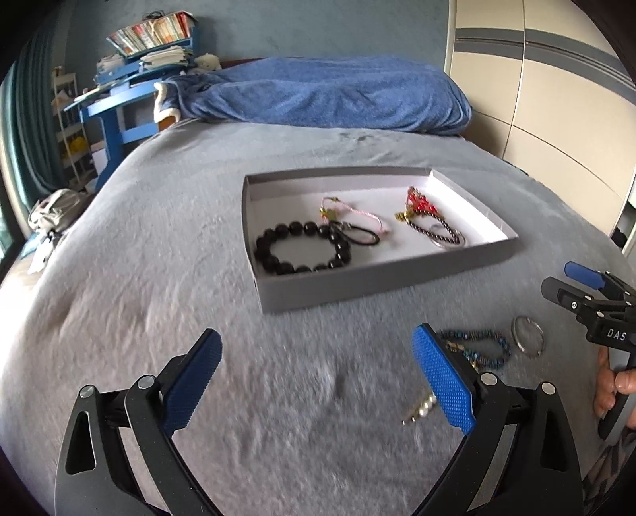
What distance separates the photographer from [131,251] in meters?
0.215

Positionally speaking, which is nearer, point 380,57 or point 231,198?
point 231,198

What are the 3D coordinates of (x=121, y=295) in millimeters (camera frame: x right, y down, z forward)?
(-183, 31, 171)

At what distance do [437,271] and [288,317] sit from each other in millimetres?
133

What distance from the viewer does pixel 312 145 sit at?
52.7 centimetres

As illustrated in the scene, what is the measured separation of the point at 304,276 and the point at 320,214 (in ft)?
0.471

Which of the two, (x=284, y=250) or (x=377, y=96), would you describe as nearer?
(x=284, y=250)

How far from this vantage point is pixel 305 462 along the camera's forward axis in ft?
0.321

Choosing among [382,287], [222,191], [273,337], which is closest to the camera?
[273,337]

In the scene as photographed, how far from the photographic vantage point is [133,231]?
240 millimetres

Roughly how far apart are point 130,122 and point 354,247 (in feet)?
6.661

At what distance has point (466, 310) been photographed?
183mm

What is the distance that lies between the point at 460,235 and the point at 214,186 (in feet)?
1.169

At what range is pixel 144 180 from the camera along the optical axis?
35.7cm

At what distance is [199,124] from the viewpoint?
73.3 centimetres

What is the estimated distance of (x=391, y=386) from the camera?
136mm

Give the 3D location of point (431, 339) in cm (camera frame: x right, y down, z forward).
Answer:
(4.9, 3.3, 9.4)
